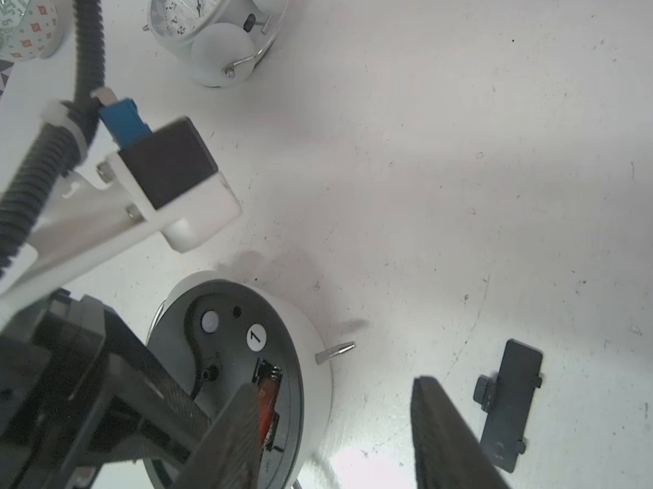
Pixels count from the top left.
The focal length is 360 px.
Query: Find how much the black battery cover near <507, 405> is above or below the end effector axis, per the wrist camera.
(1) up: 3.1 in
(2) down: 3.1 in
Result: 2
Query: For the black battery cover near <507, 405>, what's the left/right correction for the gripper?
(1) right: 3.7 in
(2) left: 3.7 in
Result: 1
Query: By how much should the gripper move forward to bring its tips level with the black battery cover near <507, 405>?
(1) 2.1 in
(2) 9.6 in
(3) 20.3 in
(4) 4.5 in
Result: 1
